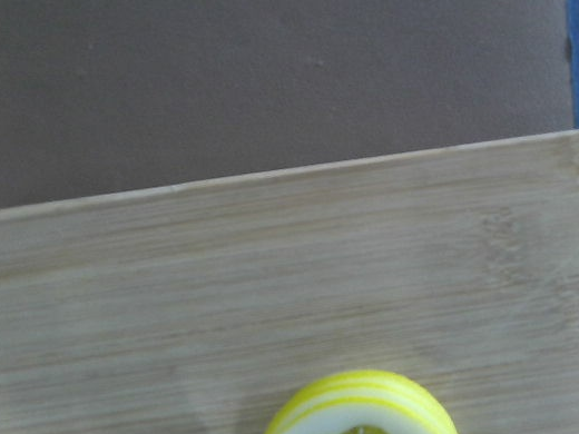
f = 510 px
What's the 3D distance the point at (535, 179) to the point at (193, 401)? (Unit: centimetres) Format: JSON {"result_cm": 11.9}
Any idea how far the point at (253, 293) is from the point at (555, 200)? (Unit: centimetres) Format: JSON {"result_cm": 9.3}
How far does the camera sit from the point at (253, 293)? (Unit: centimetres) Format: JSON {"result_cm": 15.1}
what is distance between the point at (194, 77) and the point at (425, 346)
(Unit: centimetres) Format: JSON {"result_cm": 11.1}
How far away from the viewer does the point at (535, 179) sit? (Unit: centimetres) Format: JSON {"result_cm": 14.8}
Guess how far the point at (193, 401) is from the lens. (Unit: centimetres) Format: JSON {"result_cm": 15.2}
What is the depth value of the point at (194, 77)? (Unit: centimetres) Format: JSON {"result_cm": 16.8}
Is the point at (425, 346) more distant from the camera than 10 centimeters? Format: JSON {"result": true}
